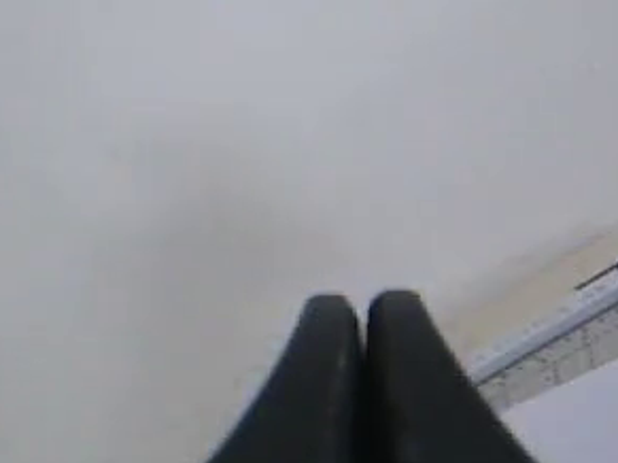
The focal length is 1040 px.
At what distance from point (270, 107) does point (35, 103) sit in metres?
0.161

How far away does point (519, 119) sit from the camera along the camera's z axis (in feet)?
2.202

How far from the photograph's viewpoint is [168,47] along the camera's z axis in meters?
0.684

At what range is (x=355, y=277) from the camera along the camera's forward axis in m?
0.739

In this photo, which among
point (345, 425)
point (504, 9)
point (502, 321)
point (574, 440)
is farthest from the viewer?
point (502, 321)

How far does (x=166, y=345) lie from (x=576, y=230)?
0.305 metres

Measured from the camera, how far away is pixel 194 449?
2.696 ft

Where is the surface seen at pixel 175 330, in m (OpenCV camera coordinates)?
(-0.096, 0.070, 0.779)

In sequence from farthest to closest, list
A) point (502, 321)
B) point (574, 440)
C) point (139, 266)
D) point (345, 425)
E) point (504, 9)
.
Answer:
point (139, 266)
point (502, 321)
point (504, 9)
point (574, 440)
point (345, 425)

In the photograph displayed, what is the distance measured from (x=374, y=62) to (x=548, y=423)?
266 millimetres

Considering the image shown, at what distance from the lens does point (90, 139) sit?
722 millimetres

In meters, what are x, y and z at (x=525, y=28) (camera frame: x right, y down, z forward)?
(0.136, -0.127, 0.643)

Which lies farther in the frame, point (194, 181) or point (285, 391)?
point (194, 181)

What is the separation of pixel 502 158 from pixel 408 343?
0.595 meters

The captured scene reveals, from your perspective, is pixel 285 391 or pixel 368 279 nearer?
pixel 285 391

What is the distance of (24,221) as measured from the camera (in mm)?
757

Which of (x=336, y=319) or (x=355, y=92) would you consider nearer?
(x=336, y=319)

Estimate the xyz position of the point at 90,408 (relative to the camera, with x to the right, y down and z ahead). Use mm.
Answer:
(-162, 129, 819)

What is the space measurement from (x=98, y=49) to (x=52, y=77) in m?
0.039

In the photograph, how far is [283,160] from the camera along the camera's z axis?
2.323 ft

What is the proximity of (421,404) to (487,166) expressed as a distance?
0.608 m

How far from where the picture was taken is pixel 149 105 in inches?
27.72

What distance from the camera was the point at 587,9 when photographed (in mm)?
632
